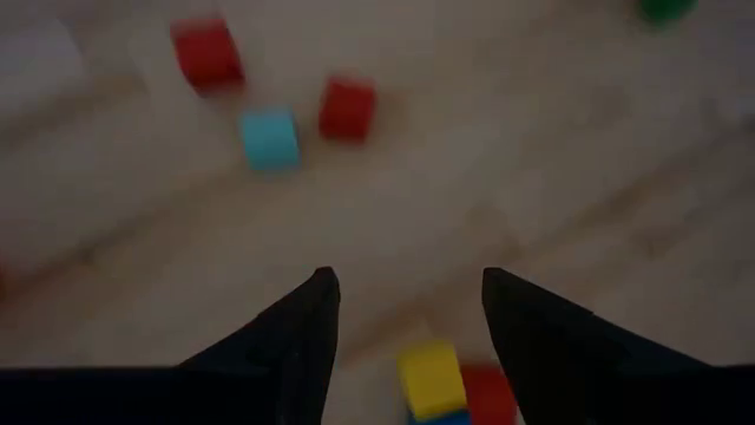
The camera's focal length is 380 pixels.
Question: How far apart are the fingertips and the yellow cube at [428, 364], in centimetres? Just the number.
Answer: 11.5

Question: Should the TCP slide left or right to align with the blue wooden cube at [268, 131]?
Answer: left

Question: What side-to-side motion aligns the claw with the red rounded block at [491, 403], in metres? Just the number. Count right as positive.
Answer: 0.053

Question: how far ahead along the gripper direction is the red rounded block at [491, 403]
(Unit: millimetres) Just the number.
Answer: 72

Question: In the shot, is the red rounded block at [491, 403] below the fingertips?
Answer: yes

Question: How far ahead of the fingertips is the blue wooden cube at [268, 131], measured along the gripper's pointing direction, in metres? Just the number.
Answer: 0.129

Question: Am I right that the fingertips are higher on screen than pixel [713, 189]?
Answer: no

